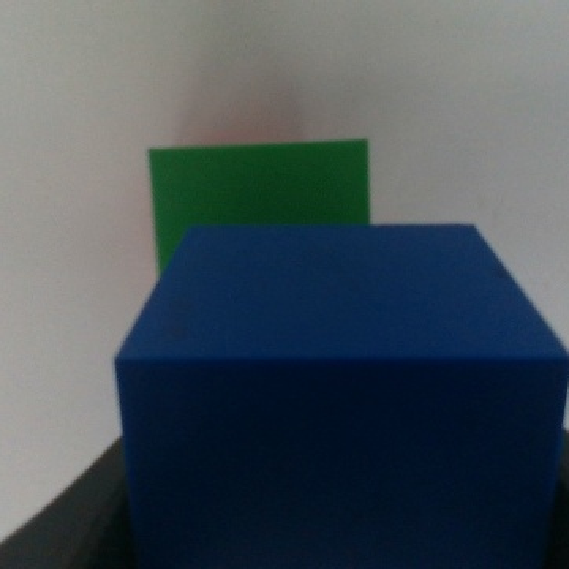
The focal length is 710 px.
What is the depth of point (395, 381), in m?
0.09
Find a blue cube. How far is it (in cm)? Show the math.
Pixel: (345, 362)
Opposite edges: (119, 397), (565, 397)
Size in pixels = 565 - 119 = 446 px
Actual size ≈ 5.5 cm
Depth = focal length × actual size / size in pixels = 710 × 5.5 / 446 = 8.8 cm
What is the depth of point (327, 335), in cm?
9.4
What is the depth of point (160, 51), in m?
0.25
